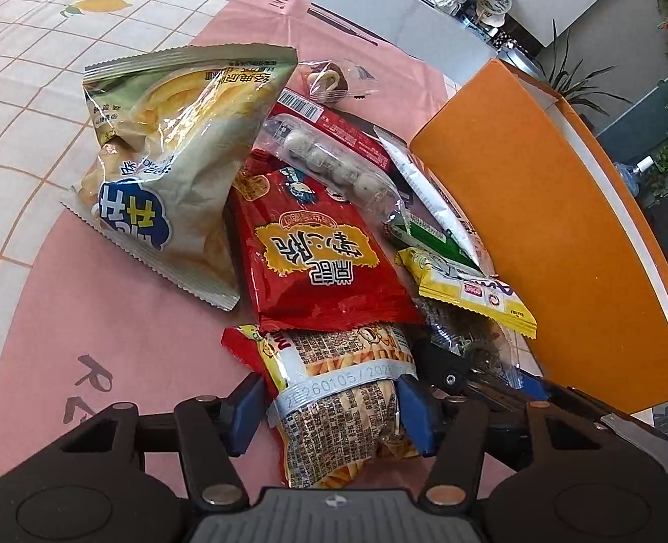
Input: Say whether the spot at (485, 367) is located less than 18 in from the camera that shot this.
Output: Yes.
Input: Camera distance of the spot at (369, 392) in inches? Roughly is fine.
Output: It's about 6 in away.
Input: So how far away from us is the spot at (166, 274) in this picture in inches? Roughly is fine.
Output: Close to 6 in.
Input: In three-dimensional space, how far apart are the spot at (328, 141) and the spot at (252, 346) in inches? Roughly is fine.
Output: Around 6 in.
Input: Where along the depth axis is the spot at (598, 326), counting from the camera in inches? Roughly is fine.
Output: The camera is 9 in from the spot at (598, 326).
